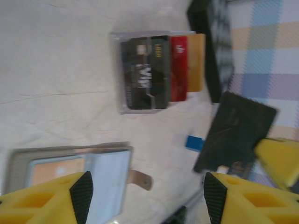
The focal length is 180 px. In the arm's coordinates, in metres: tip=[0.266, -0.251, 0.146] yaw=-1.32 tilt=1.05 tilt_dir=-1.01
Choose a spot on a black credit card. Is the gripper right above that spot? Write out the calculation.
Black credit card: pixel (236, 133)
Where the gripper would land: (22, 139)
Gap right in the image ≈ 0.113 m
Gap up in the image ≈ 0.000 m
Image right, in the arm's axes = (cos(yaw), sin(yaw)) = (cos(-1.32), sin(-1.32)) = (0.248, -0.969)
Image up, in the arm's axes = (-sin(yaw), cos(yaw)) = (0.969, 0.248)
Move = gap right × image right + gap up × image up = 0.113 × (0.248, -0.969) + 0.000 × (0.969, 0.248) = (0.028, -0.109) m
Goal = tip + move = (0.266, -0.251) + (0.028, -0.109) = (0.294, -0.360) m
Length of the move = √(0.028² + (-0.109)²) = 0.113 m
Lined up (within 0.02 m)? 0.113 ≥ 0.02, so no
